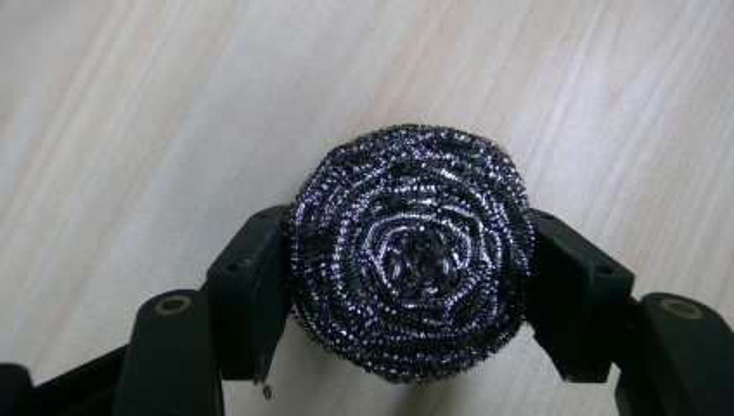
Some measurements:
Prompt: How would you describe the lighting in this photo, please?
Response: Soft and slightly dim

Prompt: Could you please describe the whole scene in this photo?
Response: A black two-fingered gripper is holding a round, shiny metal scouring pad made of coiled strands. Behind it is a pale surface with a wood-grain pattern.

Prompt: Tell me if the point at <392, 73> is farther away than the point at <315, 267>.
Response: Yes

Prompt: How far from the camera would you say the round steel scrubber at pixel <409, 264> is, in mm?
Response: 80

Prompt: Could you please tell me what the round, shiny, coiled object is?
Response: A metal scouring pad

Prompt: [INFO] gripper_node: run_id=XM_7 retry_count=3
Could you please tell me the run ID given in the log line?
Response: The run ID is XM_7.

